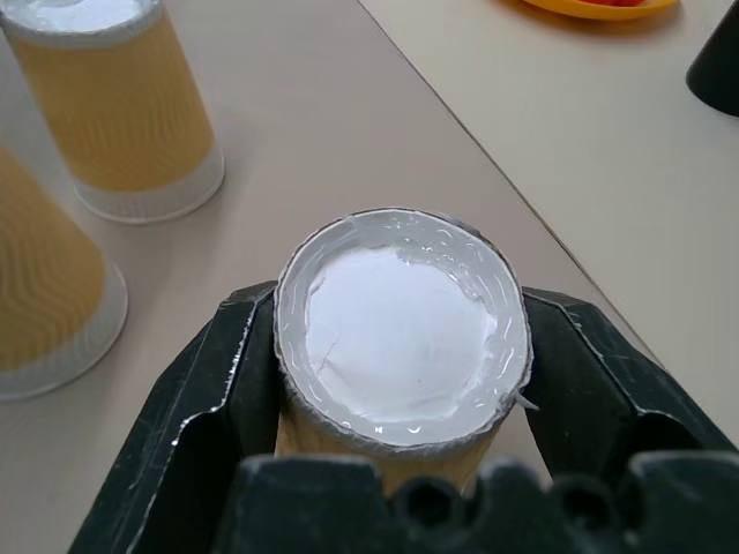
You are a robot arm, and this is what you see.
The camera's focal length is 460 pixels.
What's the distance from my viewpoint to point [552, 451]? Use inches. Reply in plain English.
I'd say 3.2 inches.
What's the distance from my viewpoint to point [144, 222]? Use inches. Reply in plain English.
I'd say 8.5 inches.
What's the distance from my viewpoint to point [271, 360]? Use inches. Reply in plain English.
I'd say 3.3 inches.
